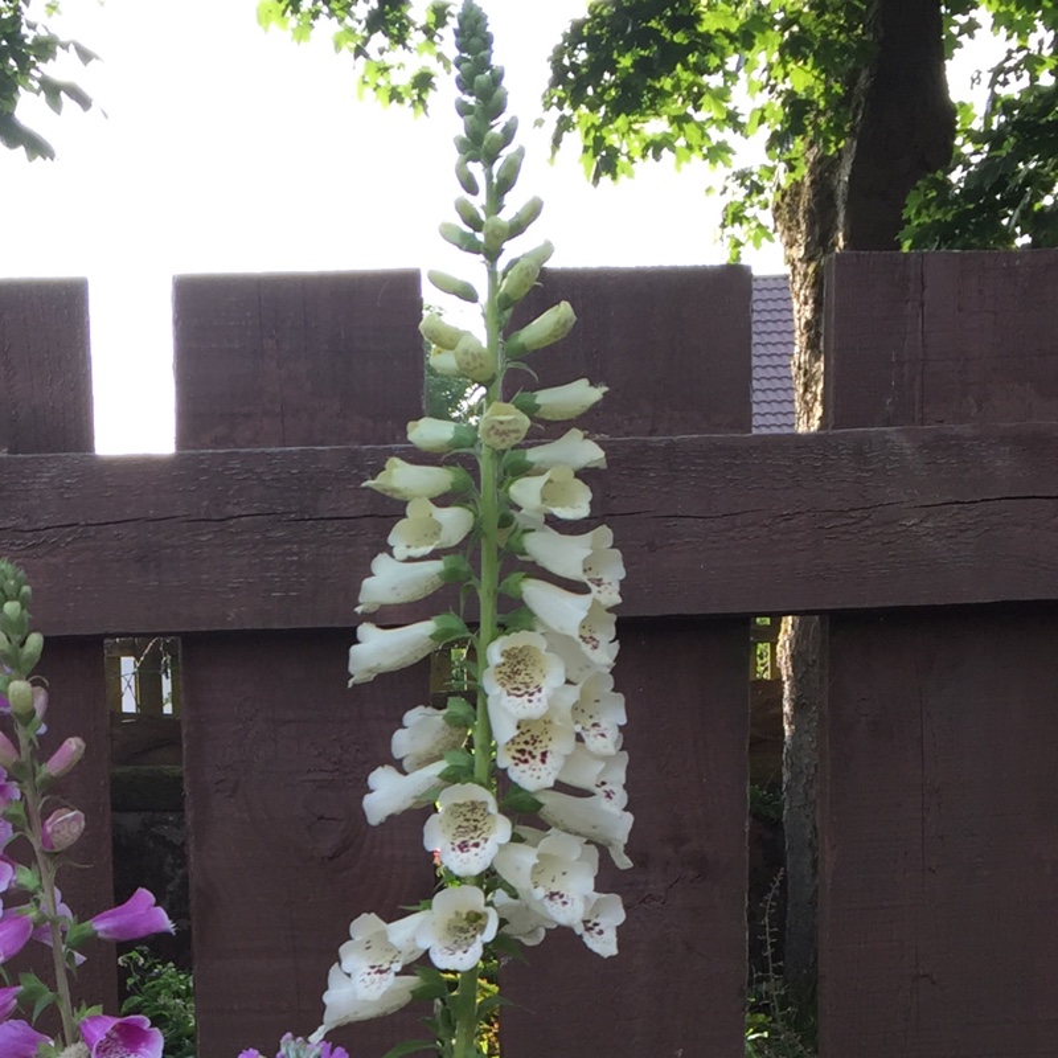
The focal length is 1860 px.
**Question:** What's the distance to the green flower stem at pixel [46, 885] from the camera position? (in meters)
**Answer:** 0.817 meters

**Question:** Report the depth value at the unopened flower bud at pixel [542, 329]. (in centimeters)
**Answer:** 85.3 centimeters

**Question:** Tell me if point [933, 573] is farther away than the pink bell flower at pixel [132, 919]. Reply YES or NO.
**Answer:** YES

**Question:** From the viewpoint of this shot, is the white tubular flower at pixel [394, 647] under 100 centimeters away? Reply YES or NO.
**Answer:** YES

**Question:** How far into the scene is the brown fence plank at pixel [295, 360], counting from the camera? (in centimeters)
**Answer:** 121.9 centimeters

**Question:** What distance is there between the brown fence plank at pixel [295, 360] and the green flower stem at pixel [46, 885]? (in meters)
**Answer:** 0.487 meters

